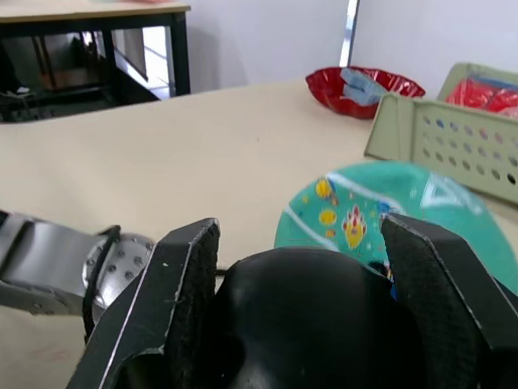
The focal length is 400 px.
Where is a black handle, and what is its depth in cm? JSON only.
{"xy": [305, 355], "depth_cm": 6.9}
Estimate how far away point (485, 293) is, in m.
0.062
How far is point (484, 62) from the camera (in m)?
0.740
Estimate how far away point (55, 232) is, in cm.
27.4
